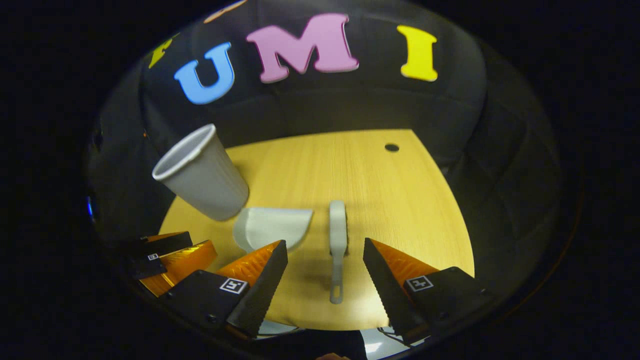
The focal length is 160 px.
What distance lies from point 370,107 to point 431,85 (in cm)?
22.4

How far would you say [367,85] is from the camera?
1.129 feet

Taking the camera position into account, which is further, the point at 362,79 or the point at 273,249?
the point at 362,79

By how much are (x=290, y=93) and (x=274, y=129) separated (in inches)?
6.14

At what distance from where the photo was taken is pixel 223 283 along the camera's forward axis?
61 mm

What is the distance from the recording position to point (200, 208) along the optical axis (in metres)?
0.27

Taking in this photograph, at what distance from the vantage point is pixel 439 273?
0.205ft

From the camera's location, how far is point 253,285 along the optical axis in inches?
2.79

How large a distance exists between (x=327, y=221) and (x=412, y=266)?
0.23m

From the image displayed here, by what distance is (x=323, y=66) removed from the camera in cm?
30.3

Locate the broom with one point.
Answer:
(338, 235)

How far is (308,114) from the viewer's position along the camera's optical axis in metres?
0.44

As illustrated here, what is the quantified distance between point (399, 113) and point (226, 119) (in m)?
0.57

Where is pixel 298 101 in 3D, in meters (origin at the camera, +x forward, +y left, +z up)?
(0.402, 0.066, 0.271)

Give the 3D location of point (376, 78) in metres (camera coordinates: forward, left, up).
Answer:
(0.320, -0.147, 0.320)

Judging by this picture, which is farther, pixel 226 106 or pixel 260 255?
pixel 226 106

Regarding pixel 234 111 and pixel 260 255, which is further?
pixel 234 111

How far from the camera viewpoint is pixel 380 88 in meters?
0.35
